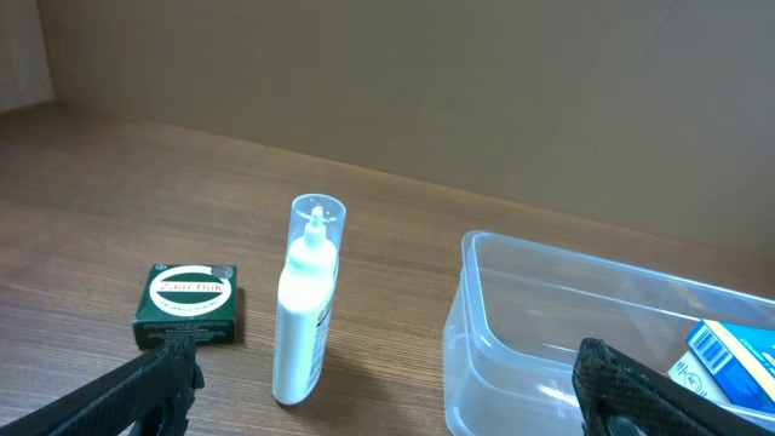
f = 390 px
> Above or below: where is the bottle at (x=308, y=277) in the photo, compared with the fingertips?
above
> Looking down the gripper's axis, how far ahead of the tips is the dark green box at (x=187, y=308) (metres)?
0.149 m
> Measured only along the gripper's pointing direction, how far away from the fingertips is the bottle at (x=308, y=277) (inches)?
4.1 in
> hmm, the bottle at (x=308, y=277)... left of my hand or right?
left
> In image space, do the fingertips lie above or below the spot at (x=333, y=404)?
above
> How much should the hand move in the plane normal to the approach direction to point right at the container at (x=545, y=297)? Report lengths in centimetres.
right by 13.2 cm, down by 13.1 cm
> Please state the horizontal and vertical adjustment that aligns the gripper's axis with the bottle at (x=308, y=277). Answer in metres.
left by 0.042 m, down by 0.049 m
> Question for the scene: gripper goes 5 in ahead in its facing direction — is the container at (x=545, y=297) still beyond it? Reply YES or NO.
YES
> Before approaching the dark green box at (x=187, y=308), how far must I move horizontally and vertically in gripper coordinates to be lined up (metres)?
left by 0.141 m, down by 0.105 m
